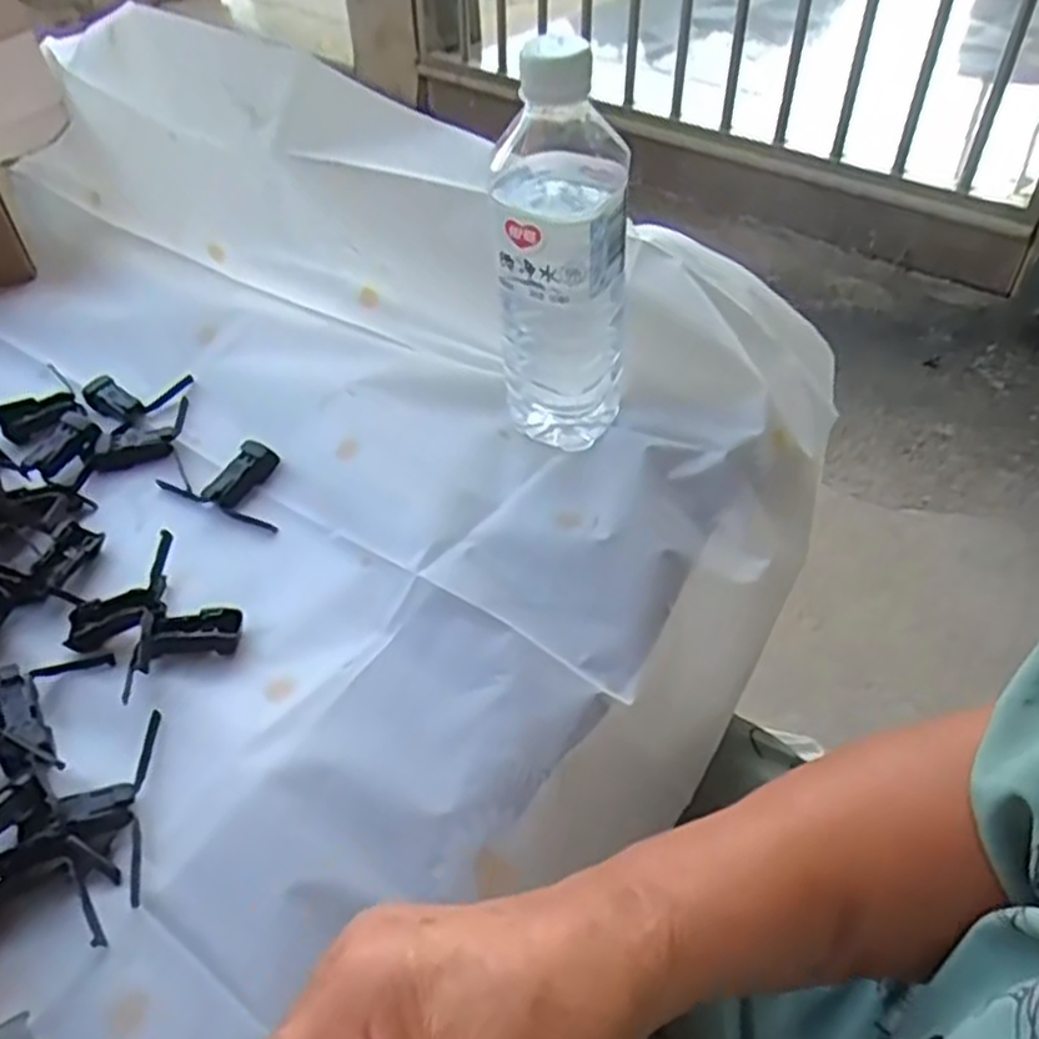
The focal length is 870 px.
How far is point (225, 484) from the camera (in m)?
0.494
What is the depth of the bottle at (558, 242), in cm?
45.1
